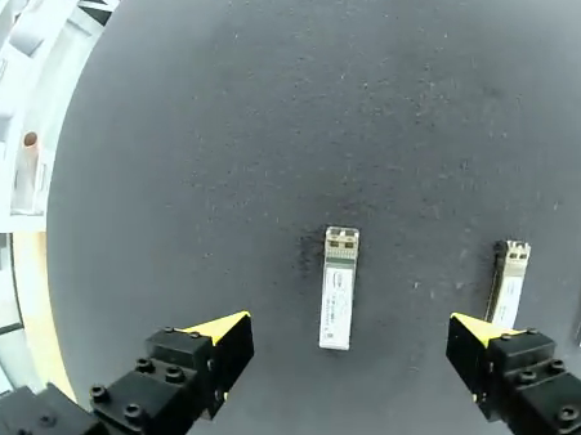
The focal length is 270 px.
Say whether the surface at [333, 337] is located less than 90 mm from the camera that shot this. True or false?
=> false
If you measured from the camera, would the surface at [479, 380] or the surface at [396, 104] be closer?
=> surface at [479, 380]
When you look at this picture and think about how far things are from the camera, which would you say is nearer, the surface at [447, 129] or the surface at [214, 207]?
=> surface at [447, 129]
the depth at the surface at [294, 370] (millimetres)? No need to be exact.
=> 118
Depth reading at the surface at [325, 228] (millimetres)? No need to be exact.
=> 119
